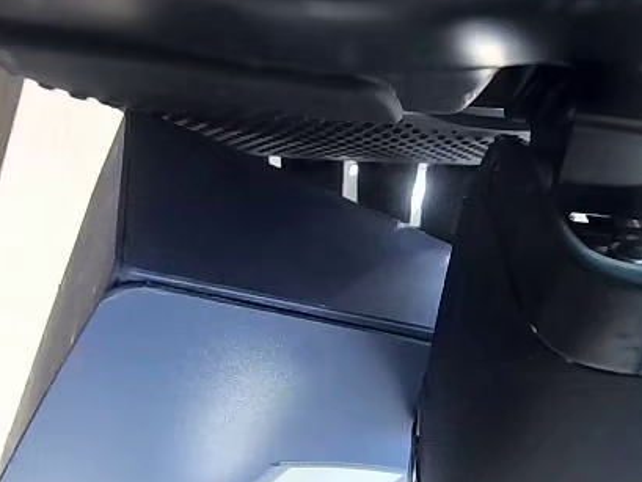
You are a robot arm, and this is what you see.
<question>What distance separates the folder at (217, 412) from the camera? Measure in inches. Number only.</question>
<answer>4.5</answer>
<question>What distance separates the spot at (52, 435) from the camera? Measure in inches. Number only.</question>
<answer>4.7</answer>
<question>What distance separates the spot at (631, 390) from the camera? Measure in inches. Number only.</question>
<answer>1.9</answer>
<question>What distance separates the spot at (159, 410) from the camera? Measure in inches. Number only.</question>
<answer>4.4</answer>
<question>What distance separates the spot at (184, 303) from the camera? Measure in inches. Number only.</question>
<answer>3.5</answer>
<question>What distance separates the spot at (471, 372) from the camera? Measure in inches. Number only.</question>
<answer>2.4</answer>
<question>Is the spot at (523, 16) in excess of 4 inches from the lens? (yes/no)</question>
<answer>No</answer>
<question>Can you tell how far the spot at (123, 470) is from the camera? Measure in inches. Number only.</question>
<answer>5.0</answer>
